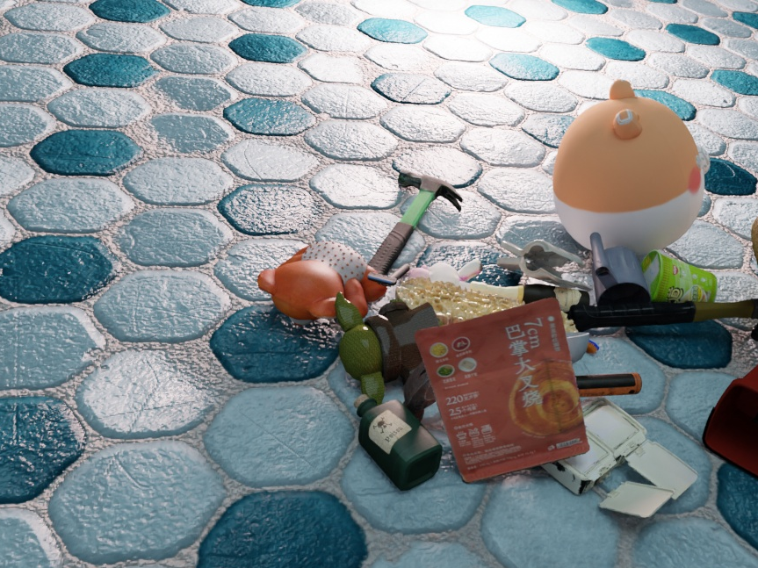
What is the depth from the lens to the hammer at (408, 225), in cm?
135.1
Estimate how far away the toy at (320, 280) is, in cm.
115.5
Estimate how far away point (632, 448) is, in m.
0.991
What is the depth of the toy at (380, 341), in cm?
108.2
